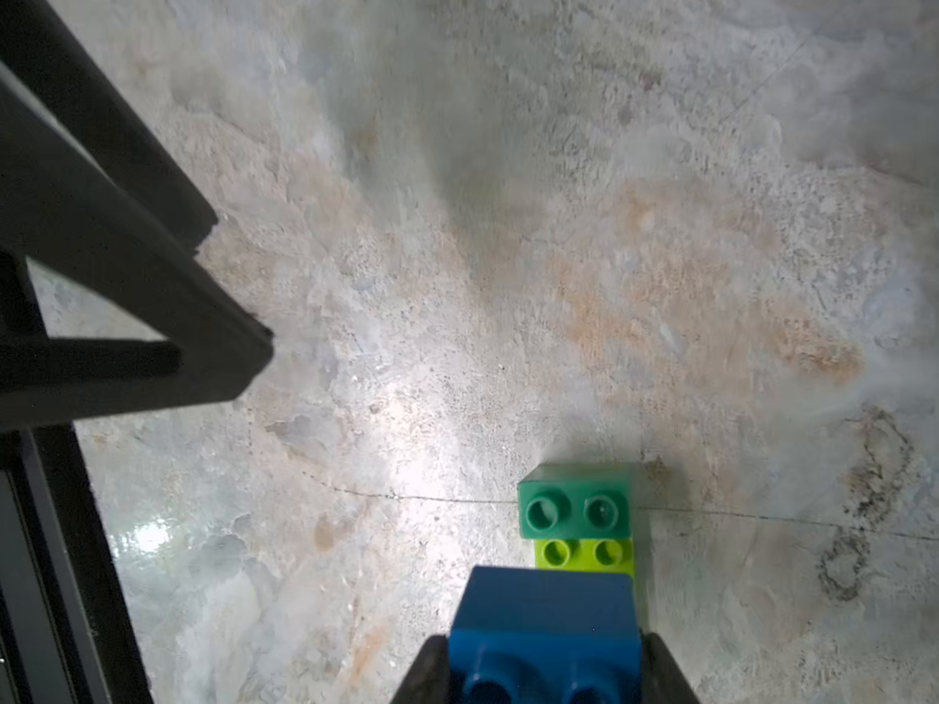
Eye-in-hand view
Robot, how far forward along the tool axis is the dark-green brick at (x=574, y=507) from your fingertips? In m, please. 0.051
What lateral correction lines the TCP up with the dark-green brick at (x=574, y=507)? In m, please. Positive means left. -0.011
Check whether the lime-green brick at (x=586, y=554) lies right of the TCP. Yes.
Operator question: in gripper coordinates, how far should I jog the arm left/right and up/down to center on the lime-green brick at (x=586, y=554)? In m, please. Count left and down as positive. [-0.015, 0.021]
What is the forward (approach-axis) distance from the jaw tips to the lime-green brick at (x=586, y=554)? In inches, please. 1.9
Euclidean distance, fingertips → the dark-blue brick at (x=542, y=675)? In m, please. 0.012
